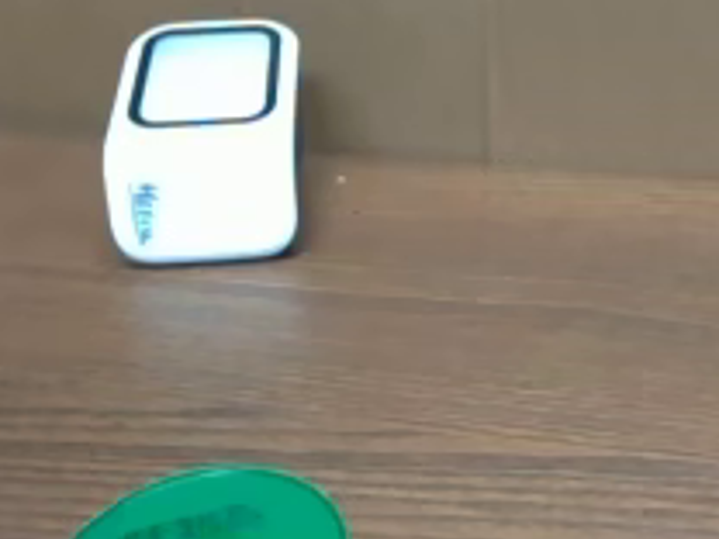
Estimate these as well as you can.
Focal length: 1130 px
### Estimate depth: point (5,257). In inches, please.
23.5 inches

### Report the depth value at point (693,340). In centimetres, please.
46.7 centimetres

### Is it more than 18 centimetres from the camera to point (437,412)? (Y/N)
Y

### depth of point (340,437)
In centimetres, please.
43.4 centimetres

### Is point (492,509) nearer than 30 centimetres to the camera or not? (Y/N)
N

